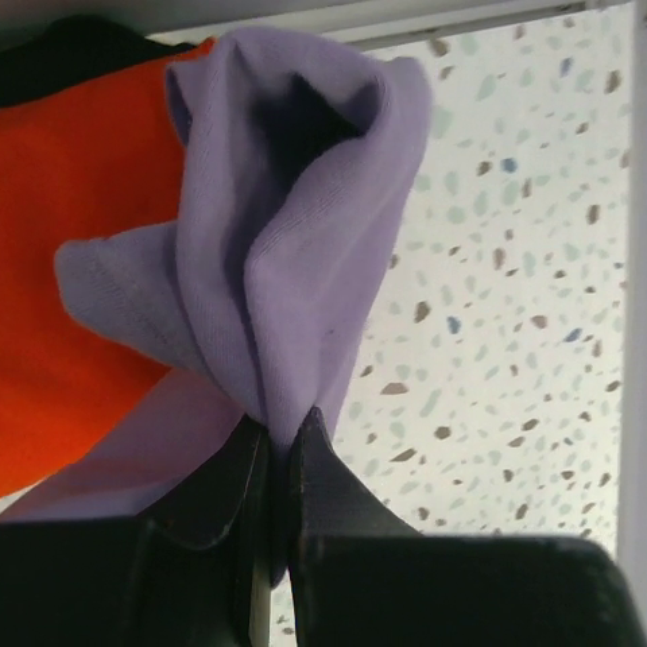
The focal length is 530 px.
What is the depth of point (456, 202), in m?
0.440
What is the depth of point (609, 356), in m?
0.572
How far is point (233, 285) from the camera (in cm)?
12.2
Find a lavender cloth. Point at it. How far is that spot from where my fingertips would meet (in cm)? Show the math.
Where the fingertips would meet: pixel (285, 414), depth ≈ 14.8 cm
Lavender cloth: pixel (250, 293), depth ≈ 11.9 cm
Forward = object depth − fingertip depth = 11.9 − 14.8 = -2.9 cm
Right of the fingertips ≈ -0.6 cm
Down from the fingertips ≈ -3.2 cm
Distance = √(forward² + right² + down²) = √((-2.9)² + (-0.6)² + (-3.2)²) = 4.4 cm
